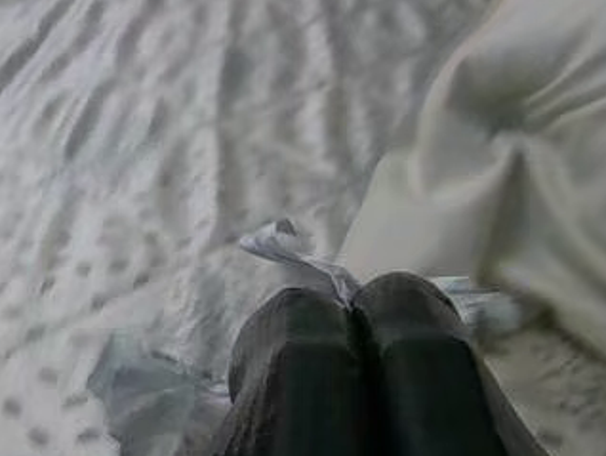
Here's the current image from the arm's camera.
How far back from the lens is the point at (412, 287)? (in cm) Its depth is about 9.4 cm.
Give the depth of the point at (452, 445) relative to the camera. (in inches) About 2.5 in.
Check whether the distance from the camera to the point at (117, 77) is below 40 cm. No.
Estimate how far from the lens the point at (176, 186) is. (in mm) I'd say 390 mm.
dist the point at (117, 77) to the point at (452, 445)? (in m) Roughly 0.481 m in a straight line.
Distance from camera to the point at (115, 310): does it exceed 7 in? Yes.
